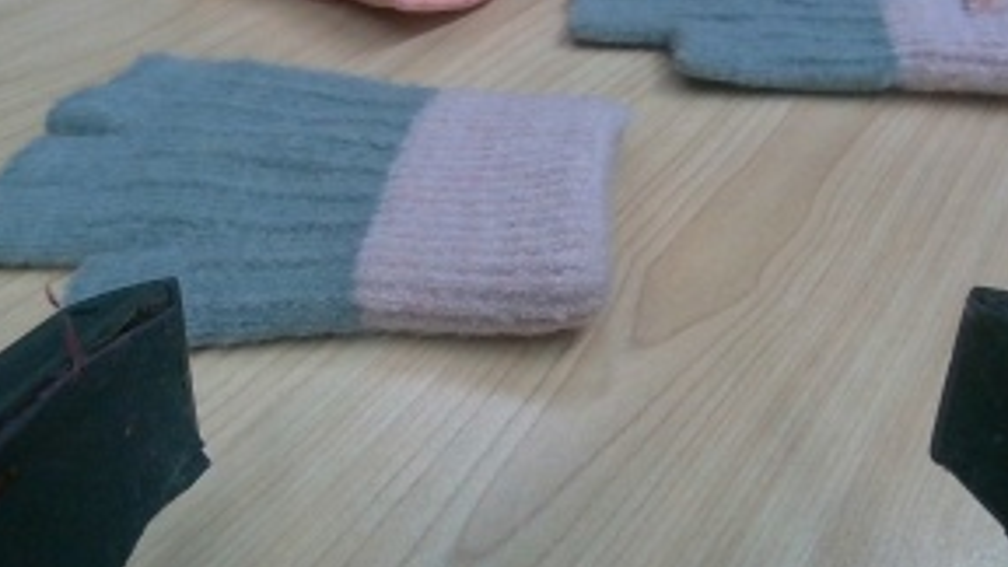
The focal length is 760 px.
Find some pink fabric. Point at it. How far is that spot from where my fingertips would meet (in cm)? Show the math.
Where the fingertips would meet: pixel (558, 334), depth ≈ 11.4 cm
Pink fabric: pixel (484, 250), depth ≈ 16.2 cm
Ahead = object depth − fingertip depth = 16.2 − 11.4 = 4.8 cm
Right of the fingertips ≈ -1.2 cm
Down from the fingertips ≈ -1.5 cm
Straight-line distance = √(ahead² + right² + down²) = √(4.8² + (-1.2)² + (-1.5)²) = 5.2 cm
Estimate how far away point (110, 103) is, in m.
0.21
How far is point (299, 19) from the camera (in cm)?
27.3
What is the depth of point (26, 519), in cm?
6.3
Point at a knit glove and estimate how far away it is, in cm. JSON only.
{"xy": [351, 204], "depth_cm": 17.9}
